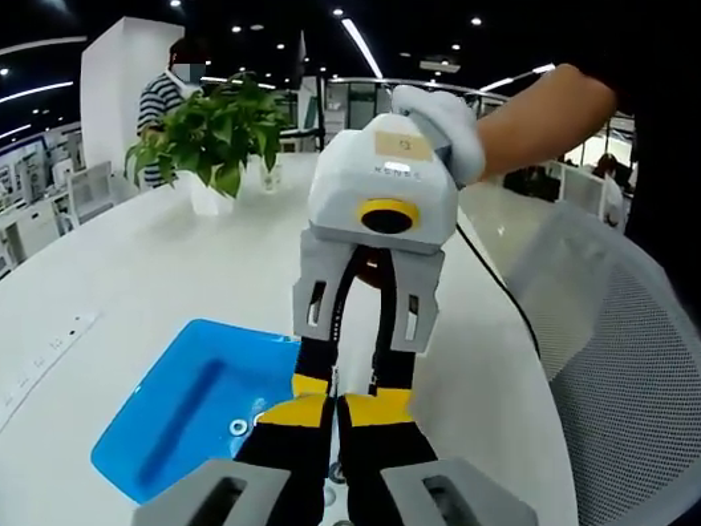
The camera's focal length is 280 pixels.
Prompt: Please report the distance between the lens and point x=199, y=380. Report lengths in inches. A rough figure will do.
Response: 9

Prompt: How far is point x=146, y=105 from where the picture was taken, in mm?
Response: 950

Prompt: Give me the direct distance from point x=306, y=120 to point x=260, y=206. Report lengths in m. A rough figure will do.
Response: 1.38

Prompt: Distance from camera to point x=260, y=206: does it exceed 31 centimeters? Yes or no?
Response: Yes.

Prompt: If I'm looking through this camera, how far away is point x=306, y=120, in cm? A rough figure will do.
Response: 177

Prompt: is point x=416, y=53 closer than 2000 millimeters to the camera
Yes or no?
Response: No.

